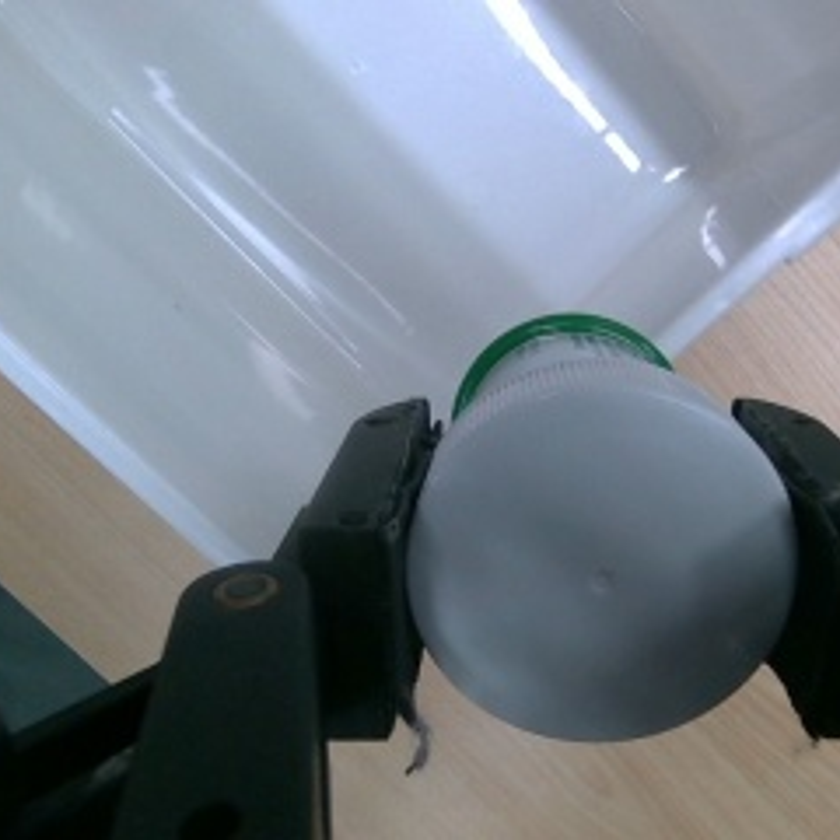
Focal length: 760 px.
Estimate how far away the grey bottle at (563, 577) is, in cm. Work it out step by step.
True size ≈ 4.1 cm
Opposite edges: (455, 686), (728, 414)
Apparent size = √((728 - 455)² + (686 - 414)²) = 385 px
Distance from the camera = focal length · true size / apparent size = 760 · 4.1 / 385 = 8.1 cm
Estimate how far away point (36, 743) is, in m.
0.061
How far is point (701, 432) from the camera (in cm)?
7.9
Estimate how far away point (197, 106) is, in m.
0.257
